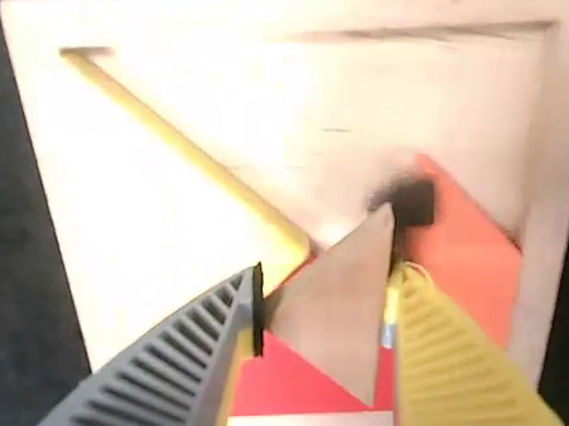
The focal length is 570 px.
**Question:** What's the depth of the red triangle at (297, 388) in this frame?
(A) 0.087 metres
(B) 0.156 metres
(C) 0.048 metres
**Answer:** (B)

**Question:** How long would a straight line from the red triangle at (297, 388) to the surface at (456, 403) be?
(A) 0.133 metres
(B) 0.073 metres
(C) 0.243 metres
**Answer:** (B)

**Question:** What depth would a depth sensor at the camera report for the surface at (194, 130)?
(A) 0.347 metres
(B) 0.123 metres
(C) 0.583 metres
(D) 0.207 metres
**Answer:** (B)

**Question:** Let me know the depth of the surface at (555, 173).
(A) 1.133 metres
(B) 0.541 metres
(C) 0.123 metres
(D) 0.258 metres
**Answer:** (C)

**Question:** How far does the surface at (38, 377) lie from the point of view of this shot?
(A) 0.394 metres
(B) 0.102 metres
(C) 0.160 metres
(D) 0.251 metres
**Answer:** (C)

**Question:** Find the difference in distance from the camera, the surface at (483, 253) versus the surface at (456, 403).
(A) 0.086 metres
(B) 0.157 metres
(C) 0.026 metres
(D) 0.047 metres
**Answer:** (D)

